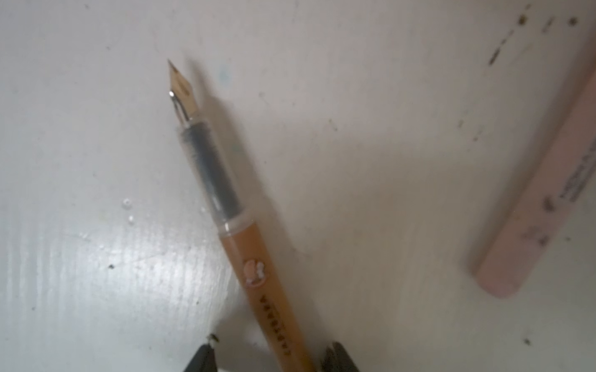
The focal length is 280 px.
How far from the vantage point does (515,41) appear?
0.082 m

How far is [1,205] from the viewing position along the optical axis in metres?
0.081

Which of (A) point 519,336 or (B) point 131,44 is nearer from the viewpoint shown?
(B) point 131,44

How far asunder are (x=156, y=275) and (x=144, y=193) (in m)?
0.026

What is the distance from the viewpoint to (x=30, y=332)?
0.088 m

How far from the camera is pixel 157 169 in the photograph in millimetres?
82

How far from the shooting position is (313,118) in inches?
3.25

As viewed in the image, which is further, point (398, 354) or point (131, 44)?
point (398, 354)

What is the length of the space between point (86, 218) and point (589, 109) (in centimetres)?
14.5

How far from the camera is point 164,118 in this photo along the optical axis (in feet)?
0.262

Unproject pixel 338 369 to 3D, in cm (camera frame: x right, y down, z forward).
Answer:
(1.1, 5.0, 8.0)

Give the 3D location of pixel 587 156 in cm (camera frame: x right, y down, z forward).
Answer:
(7.2, -0.7, 7.9)

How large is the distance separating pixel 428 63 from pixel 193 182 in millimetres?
74

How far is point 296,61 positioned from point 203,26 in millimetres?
27

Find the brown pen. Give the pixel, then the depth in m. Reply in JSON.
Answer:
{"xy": [266, 296], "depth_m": 0.082}

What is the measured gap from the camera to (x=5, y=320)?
0.087 meters

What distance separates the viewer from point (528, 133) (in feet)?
0.283
